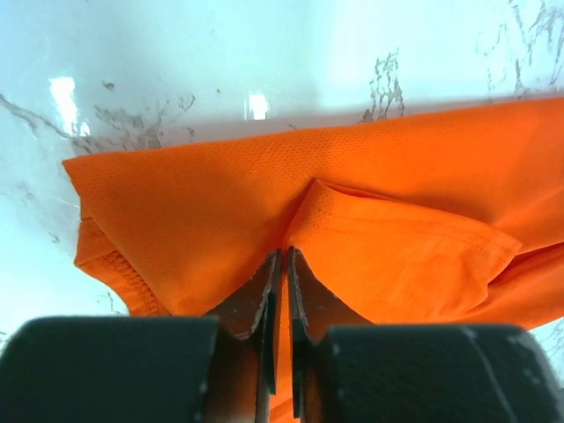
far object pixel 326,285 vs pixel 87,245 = pixel 326,285
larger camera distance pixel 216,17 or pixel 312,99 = pixel 312,99
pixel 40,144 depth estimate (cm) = 11.3
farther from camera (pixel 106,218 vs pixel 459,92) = pixel 459,92
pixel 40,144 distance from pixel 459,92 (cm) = 18.1
